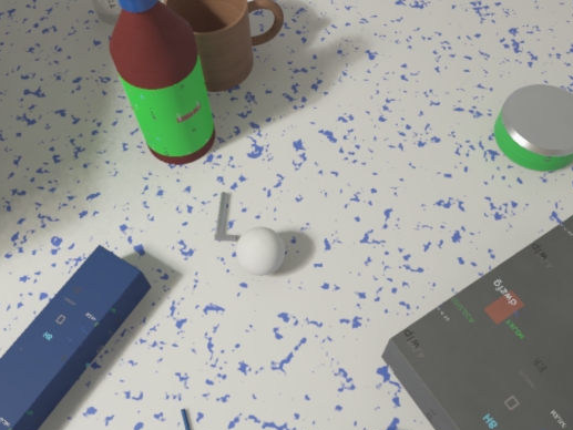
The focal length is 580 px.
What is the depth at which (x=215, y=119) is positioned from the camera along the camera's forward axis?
0.60 metres

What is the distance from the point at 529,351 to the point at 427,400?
0.274 ft

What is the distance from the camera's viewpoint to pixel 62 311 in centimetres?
47.0

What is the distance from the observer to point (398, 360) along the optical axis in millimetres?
445

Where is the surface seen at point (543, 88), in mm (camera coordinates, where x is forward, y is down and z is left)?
(570, -123, -251)

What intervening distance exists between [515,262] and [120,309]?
1.066 feet

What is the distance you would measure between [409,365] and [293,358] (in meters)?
0.10

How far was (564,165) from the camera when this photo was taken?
557 mm

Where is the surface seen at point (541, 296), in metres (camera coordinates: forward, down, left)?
(0.449, 0.063, -0.198)

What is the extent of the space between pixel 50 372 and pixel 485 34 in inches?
21.84

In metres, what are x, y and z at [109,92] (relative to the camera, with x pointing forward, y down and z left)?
(0.625, -0.130, 0.188)

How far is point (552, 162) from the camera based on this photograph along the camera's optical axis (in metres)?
0.55

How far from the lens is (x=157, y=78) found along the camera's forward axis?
1.542ft

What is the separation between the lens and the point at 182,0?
600 mm

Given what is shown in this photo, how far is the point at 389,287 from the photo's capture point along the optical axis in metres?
0.51

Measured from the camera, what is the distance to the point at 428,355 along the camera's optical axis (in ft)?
1.41

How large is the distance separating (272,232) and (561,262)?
236 mm
